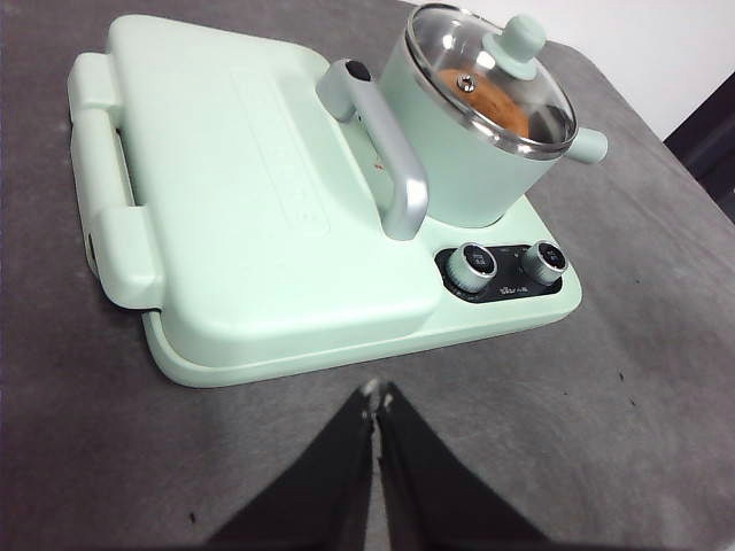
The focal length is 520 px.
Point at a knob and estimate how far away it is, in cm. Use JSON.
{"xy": [471, 264], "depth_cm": 36.9}
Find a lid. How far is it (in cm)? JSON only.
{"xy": [484, 68], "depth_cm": 39.1}
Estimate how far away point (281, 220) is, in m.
0.298
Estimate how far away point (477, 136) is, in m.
0.354
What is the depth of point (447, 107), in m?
0.351
